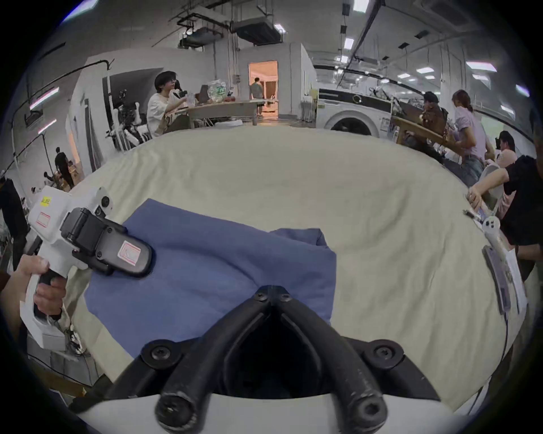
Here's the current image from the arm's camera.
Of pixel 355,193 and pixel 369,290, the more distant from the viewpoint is pixel 355,193.
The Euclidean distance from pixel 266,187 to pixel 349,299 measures 20 cm.
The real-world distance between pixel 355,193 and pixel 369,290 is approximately 17 cm.
